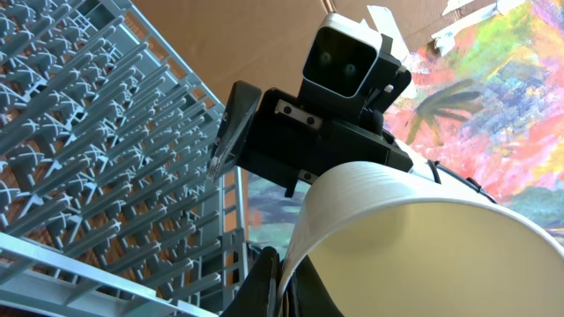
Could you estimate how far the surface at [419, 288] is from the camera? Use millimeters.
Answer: 126mm
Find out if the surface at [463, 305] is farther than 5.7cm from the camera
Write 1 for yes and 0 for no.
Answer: 1
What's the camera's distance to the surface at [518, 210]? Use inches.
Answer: 56.7in
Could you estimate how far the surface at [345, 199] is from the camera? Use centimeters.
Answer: 8.8cm
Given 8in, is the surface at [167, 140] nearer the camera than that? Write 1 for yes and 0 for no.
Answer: 0
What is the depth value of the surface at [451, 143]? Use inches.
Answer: 44.8in
